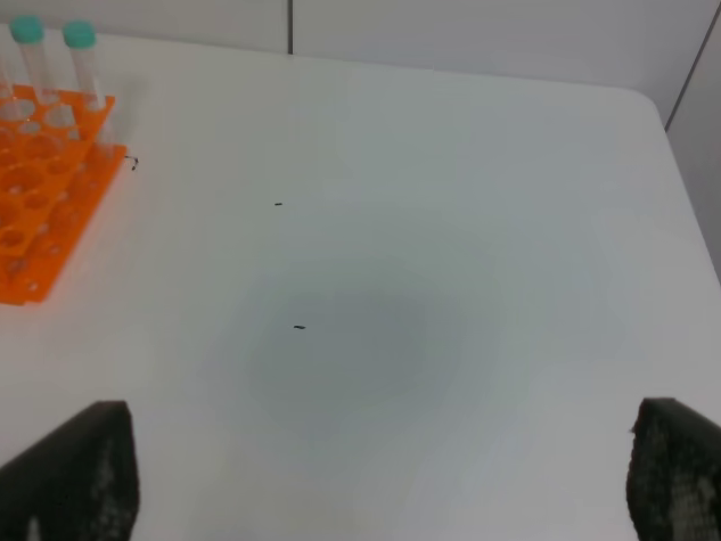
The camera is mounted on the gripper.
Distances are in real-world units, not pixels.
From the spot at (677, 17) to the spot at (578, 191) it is 20.9 centimetres.
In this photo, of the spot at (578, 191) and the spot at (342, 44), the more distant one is the spot at (342, 44).
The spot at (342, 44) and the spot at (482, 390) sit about 39.8 centimetres from each other.
